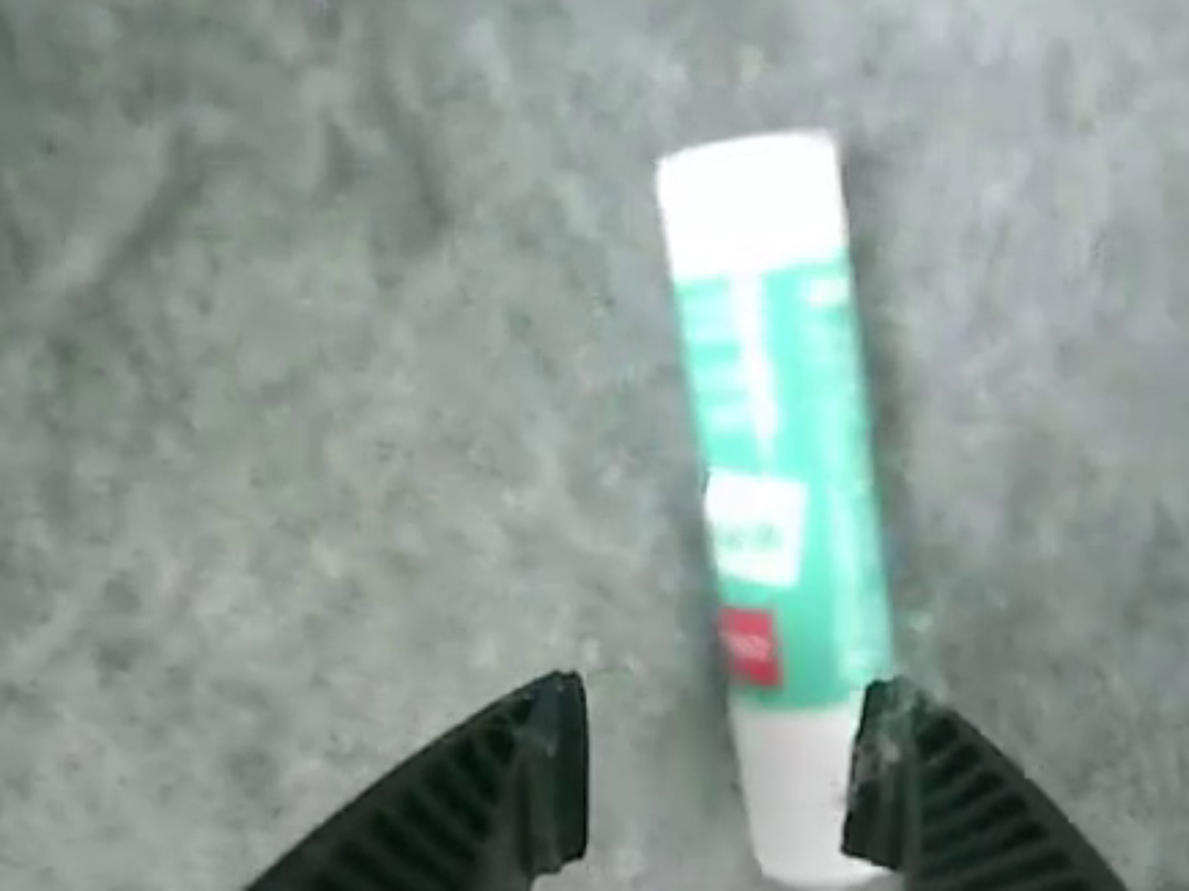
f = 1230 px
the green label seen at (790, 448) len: 4.9 centimeters
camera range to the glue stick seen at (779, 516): 13.7 centimeters
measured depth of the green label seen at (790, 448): 13.6 centimeters
